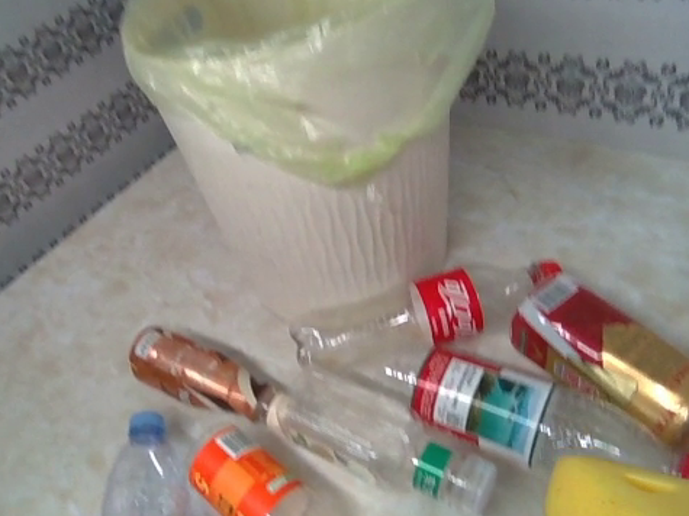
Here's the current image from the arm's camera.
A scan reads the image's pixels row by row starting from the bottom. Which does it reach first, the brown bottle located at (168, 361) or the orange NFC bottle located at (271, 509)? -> The orange NFC bottle.
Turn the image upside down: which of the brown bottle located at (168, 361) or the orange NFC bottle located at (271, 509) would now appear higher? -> The orange NFC bottle.
